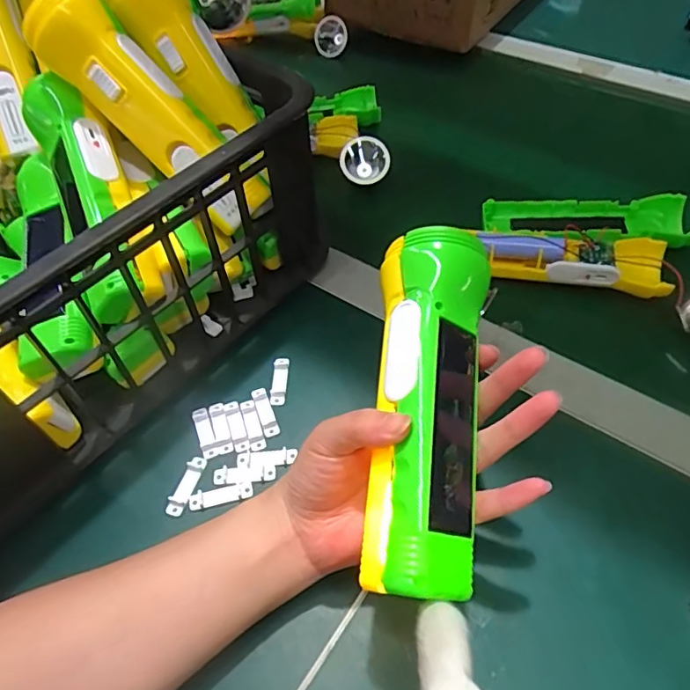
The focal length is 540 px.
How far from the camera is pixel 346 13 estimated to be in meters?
0.70

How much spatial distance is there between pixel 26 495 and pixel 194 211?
0.624ft

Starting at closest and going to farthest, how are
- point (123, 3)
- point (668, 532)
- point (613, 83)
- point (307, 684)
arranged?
point (307, 684) → point (668, 532) → point (123, 3) → point (613, 83)

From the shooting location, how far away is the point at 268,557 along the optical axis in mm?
259

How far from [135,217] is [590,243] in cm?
32.7

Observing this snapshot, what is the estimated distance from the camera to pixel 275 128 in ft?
1.02

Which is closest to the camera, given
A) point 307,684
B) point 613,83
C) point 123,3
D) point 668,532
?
point 307,684

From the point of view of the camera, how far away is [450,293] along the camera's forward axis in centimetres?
25.2

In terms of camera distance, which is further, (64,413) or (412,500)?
(64,413)

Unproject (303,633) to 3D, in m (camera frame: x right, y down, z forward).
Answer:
(-0.021, 0.146, 0.273)

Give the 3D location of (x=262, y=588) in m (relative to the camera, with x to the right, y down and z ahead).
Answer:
(-0.039, 0.116, 0.256)

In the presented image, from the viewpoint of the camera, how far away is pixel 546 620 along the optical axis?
10.65 inches

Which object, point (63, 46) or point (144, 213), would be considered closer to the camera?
point (144, 213)

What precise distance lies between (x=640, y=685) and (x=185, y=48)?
1.373ft

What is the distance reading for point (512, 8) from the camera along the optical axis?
2.472ft

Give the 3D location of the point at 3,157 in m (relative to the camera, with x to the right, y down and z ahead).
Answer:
(-0.245, -0.134, 0.386)

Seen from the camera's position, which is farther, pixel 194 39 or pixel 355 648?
pixel 194 39

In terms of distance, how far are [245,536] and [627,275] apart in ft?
1.04

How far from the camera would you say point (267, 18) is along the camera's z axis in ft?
2.21

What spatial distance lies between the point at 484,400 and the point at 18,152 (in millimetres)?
367

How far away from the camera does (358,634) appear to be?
0.27 meters

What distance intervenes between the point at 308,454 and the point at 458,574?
84 mm

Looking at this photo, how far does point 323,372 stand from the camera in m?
0.37
